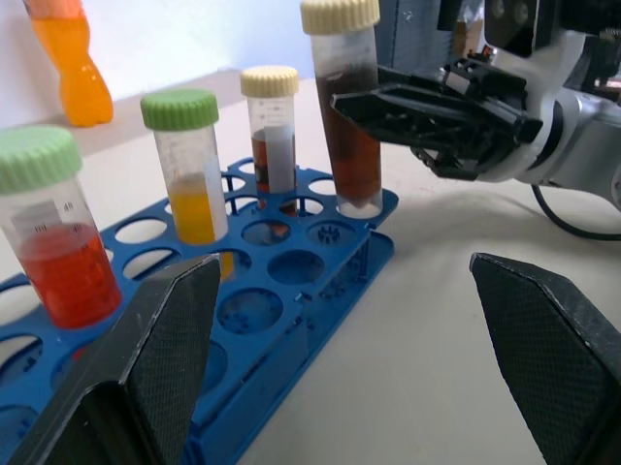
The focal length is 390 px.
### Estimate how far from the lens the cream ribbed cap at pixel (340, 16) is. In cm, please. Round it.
Roughly 18 centimeters

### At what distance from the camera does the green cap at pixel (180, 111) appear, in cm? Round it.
Roughly 17 centimeters

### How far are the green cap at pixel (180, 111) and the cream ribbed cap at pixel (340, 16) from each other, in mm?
Roughly 87 millimeters

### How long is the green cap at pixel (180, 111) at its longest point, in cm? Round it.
Roughly 3 centimeters

